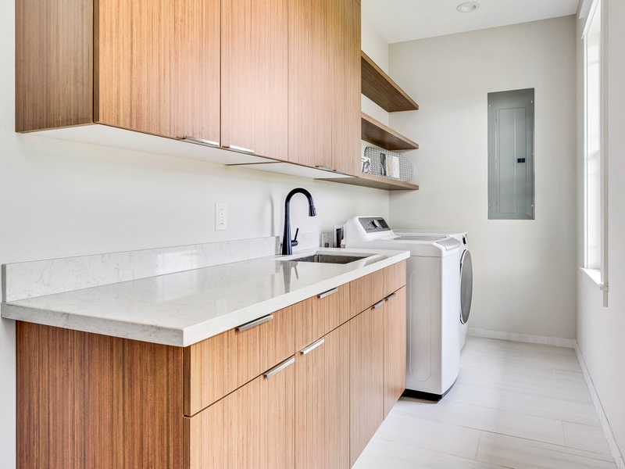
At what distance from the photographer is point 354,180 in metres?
2.83

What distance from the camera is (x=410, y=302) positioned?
262 centimetres

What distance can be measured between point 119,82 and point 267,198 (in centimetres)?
125

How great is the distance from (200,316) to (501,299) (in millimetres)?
3368

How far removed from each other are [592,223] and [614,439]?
149 centimetres

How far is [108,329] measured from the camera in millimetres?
912

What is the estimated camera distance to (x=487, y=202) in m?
3.69

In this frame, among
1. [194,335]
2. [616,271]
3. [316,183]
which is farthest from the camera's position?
[316,183]

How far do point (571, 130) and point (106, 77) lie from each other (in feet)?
11.7

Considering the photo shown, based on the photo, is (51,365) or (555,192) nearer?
(51,365)

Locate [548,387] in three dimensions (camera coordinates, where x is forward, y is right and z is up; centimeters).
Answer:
(268, 154, -100)

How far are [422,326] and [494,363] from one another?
3.17 ft

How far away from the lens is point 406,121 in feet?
13.1

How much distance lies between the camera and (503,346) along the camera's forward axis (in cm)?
350

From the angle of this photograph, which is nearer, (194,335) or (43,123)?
(194,335)

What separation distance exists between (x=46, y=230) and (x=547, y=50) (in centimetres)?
384

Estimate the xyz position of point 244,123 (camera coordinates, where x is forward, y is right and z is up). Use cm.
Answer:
(145, -23, 38)

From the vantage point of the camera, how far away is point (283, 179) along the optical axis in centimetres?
237

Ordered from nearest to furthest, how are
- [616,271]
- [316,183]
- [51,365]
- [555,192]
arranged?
[51,365] → [616,271] → [316,183] → [555,192]

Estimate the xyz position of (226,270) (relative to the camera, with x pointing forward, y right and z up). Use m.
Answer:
(1.66, -0.34, -0.14)

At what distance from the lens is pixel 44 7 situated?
3.51 feet

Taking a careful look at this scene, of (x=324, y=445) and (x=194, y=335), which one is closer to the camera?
(x=194, y=335)

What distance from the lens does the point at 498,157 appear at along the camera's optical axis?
364 cm
